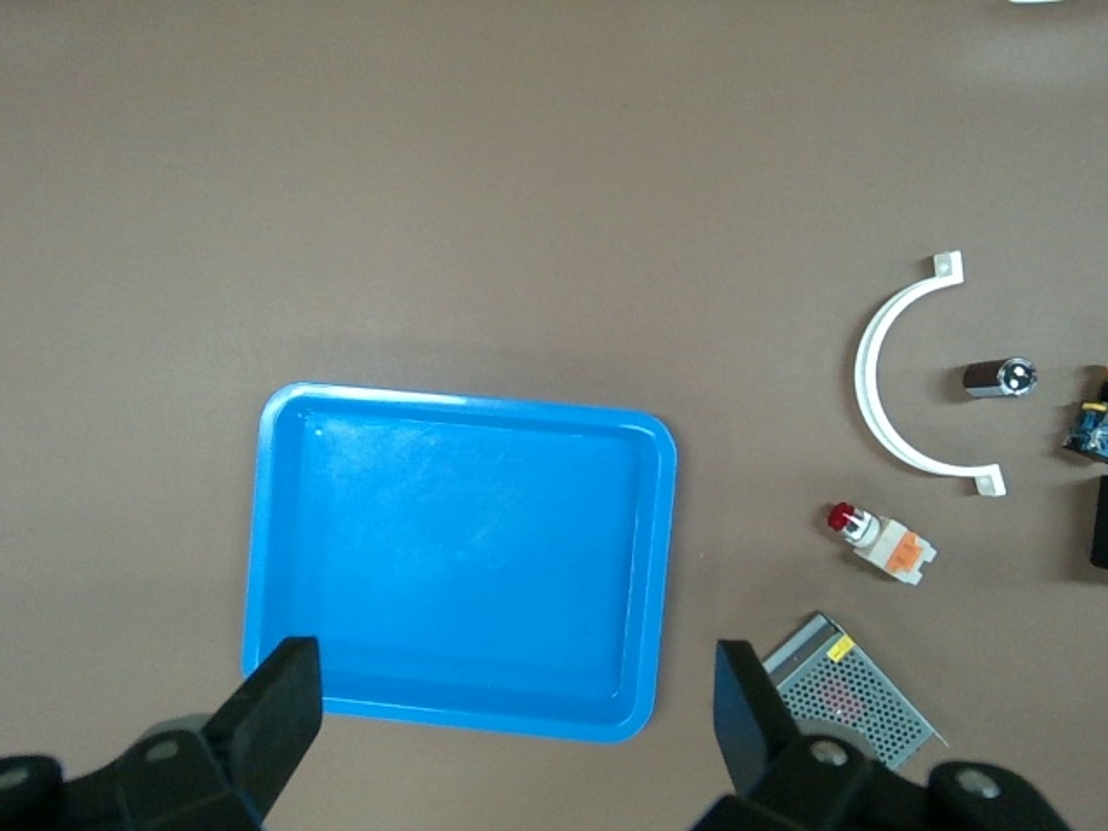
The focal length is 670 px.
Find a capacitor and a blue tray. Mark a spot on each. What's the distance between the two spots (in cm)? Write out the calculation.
Capacitor: at (1010, 376), depth ≈ 50.8 cm
Blue tray: at (468, 549), depth ≈ 56.0 cm
Difference across the image ≈ 44.3 cm
Depth difference = 56.0 - 50.8 = 5.2 cm
Total distance = √(difference across the image² + depth difference²) = √(44.3² + 5.2²) = 44.6 cm
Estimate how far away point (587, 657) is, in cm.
55.7
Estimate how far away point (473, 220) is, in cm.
55.9
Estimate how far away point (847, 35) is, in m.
0.55
